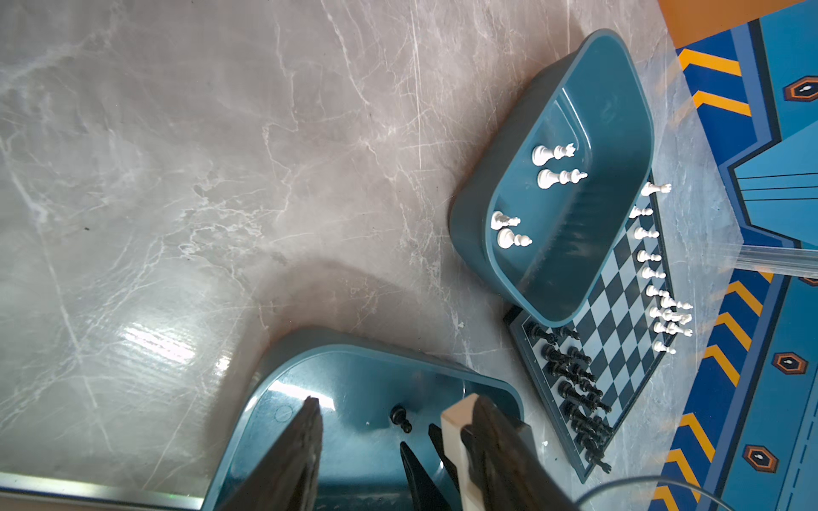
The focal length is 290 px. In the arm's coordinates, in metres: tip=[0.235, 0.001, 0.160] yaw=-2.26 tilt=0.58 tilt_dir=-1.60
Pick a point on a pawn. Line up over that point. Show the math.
Pawn: pixel (401, 417)
Going straight down, the gripper lands at: (308, 297)
Offset right in the picture ≈ 0.077 m
Offset up in the picture ≈ -0.117 m
Picture right, in the arm's axes = (cos(yaw), sin(yaw)) = (cos(-2.26), sin(-2.26)) = (-0.636, -0.772)
Picture up, in the arm's axes = (-sin(yaw), cos(yaw)) = (0.772, -0.636)
Move = offset right × picture right + offset up × picture up = 0.077 × (-0.636, -0.772) + (-0.117) × (0.772, -0.636) = (-0.139, 0.015) m
Target = tip + move = (0.235, 0.001) + (-0.139, 0.015) = (0.096, 0.016) m
Distance to move = √((-0.139)² + 0.015²) = 0.140 m
Lined up before the move (within 0.02 m)? 0.140 ≥ 0.02, so no
